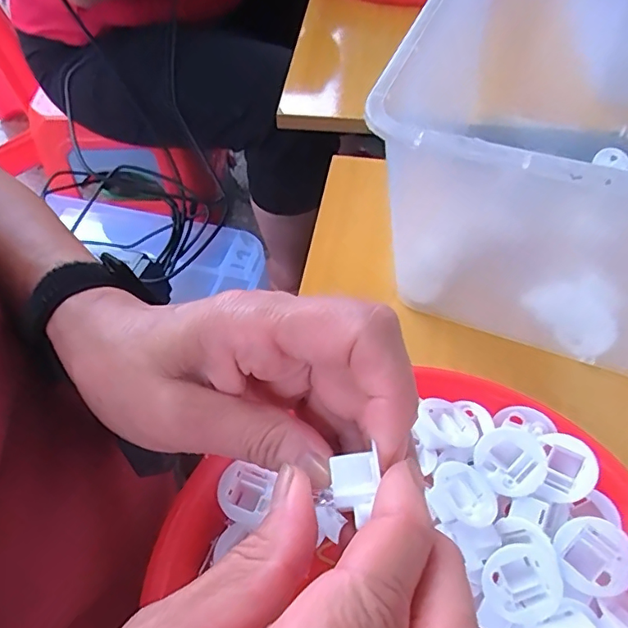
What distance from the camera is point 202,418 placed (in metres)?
0.166

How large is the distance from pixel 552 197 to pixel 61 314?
0.955 ft

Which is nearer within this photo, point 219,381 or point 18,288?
point 219,381

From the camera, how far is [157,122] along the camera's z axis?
65.0cm

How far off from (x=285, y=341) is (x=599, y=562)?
194 millimetres

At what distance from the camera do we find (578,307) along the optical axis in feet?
1.088

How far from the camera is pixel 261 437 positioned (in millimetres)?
169

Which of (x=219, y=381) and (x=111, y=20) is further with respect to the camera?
(x=111, y=20)

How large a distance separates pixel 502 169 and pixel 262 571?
11.75 inches

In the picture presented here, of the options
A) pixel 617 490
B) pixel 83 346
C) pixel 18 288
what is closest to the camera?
pixel 83 346

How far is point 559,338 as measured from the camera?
13.27 inches

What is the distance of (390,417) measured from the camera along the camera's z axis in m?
0.150

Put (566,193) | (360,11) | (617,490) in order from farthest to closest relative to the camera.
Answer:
(360,11) → (566,193) → (617,490)

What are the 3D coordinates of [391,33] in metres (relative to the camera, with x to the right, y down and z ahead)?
(0.082, -0.297, 0.583)

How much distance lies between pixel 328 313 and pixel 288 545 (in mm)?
65

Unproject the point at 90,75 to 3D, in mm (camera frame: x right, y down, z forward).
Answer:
(-275, -292, 655)

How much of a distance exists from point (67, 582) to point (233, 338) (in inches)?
6.12

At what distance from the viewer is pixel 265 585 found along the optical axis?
0.129 m

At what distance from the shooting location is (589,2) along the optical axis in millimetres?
619

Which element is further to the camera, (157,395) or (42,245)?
(42,245)

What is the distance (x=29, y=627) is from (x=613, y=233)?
381 millimetres

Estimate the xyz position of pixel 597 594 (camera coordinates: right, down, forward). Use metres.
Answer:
(0.126, 0.126, 0.230)

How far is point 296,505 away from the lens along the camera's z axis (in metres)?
0.143
